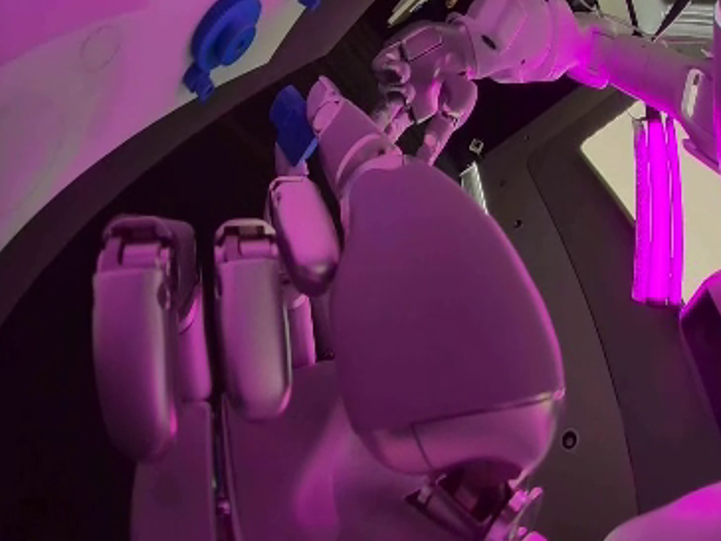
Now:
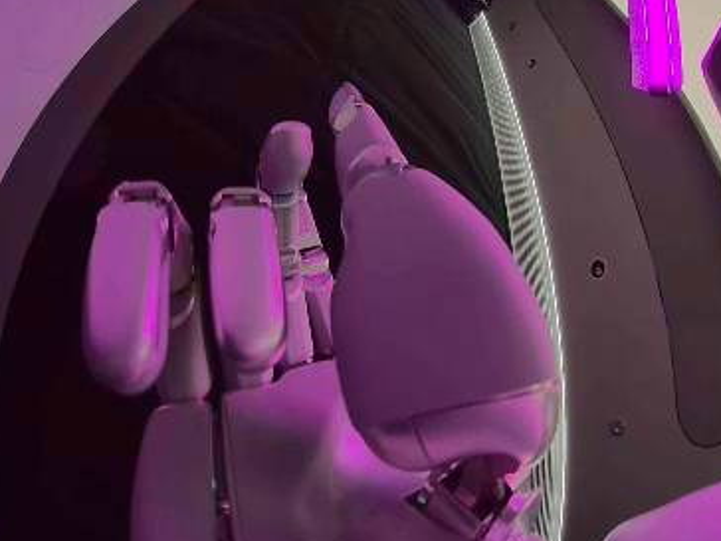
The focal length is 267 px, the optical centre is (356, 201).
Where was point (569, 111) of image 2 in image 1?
[551, 279]
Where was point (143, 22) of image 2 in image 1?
[149, 146]
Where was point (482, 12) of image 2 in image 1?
[474, 163]
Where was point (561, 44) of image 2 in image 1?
[548, 210]
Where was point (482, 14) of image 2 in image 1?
[474, 165]
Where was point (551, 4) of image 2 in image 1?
[542, 169]
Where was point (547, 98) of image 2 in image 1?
[530, 262]
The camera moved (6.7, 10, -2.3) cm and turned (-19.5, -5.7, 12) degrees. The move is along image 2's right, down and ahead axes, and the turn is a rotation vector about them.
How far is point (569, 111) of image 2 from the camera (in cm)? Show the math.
In image 1: (551, 279)
Lens distortion: too large to triangulate
Depth by eye ≈ 136.4 cm
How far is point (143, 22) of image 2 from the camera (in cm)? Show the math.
In image 1: (149, 146)
Lens distortion: too large to triangulate
Depth by eye ≈ 23.7 cm
